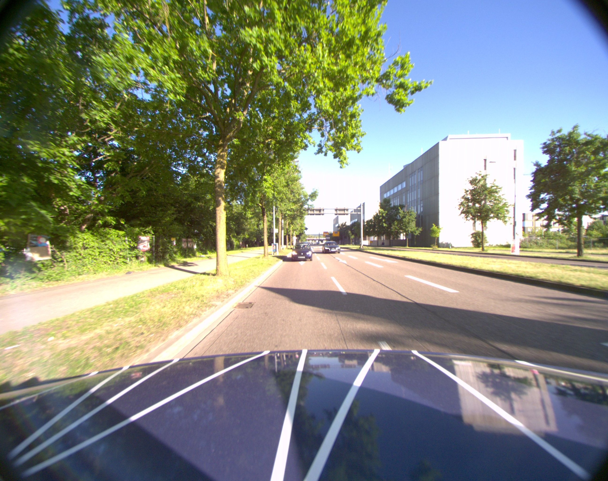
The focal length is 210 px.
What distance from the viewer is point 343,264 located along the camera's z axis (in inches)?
568

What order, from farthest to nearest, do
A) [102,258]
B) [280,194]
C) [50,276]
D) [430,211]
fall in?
[430,211], [280,194], [102,258], [50,276]

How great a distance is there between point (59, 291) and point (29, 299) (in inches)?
38.5

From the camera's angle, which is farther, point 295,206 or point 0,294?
point 295,206

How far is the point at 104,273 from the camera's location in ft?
29.7

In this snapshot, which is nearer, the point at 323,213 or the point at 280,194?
the point at 280,194

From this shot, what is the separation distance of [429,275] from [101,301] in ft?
38.5

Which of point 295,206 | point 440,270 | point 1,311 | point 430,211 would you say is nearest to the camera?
point 1,311

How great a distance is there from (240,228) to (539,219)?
36.0 metres

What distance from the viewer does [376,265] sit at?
13.4m

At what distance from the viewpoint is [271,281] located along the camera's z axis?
904 centimetres

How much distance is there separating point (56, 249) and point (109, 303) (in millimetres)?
4195

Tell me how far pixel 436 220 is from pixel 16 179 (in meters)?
57.3

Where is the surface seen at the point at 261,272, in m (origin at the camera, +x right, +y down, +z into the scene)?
(-2.16, 1.46, 10.53)

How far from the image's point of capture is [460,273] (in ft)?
32.3

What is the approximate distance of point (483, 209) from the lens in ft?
86.7

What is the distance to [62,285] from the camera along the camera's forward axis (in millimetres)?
7213

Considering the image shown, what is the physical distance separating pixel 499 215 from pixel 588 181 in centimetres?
850

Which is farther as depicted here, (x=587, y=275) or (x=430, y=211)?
(x=430, y=211)

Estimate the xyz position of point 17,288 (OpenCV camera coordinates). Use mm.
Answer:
(-8346, 1326, 6185)

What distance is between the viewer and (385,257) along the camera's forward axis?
19.3m

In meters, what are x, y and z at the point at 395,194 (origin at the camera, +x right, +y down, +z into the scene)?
(29.98, -16.00, 70.56)

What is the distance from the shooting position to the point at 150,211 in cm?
1567
